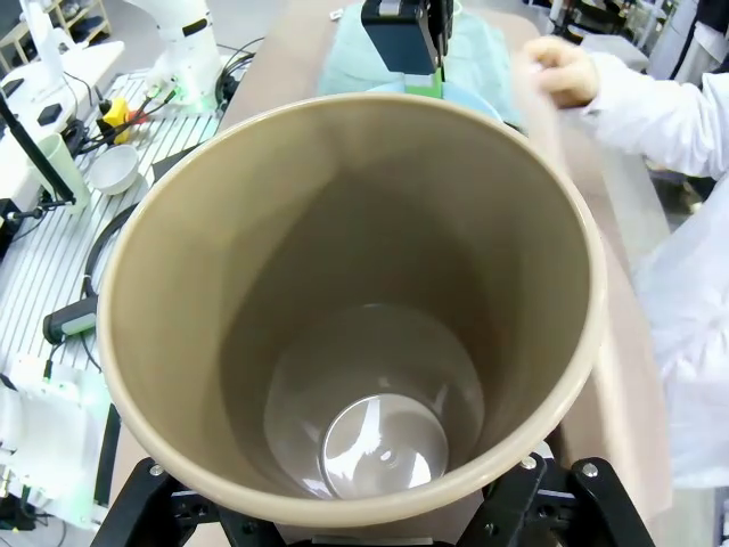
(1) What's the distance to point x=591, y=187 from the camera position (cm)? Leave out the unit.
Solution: 53.8
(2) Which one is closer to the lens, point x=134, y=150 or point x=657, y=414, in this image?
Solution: point x=657, y=414
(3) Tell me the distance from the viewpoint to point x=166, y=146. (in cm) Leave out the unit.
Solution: 76.4
